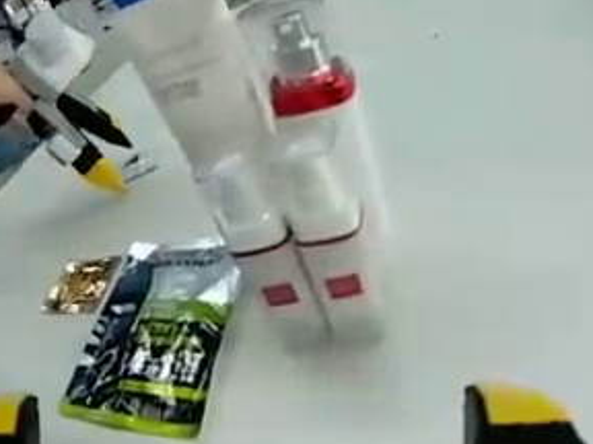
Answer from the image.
measured depth of the spot at pixel (5, 196) (cm):
57.8
nearest to cam (the spot at pixel (180, 167)|the spot at pixel (328, 126)):
spot at pixel (328, 126)
viewer distance to the spot at pixel (211, 83) (cm):
18.4
the spot at pixel (524, 175) camera depth (cm):
27.3
